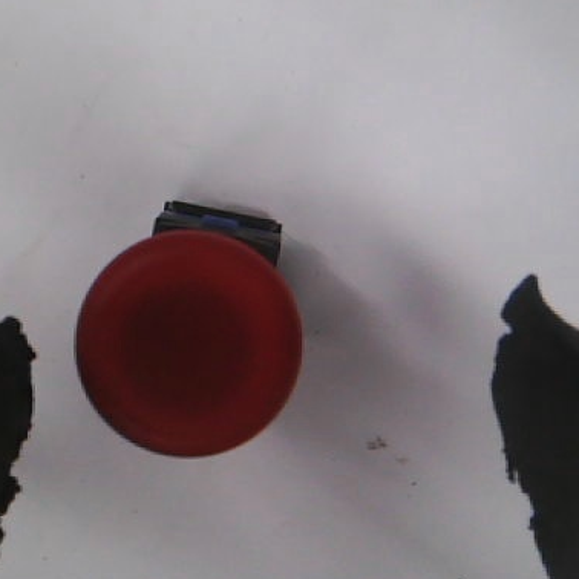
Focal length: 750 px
What's the camera's distance to the red button located at (190, 322)?
A: 0.218m
B: 0.377m
C: 0.126m

C

Compared to 0.08m, is the red button located at (190, 322) wider?
A: Yes
B: No

B

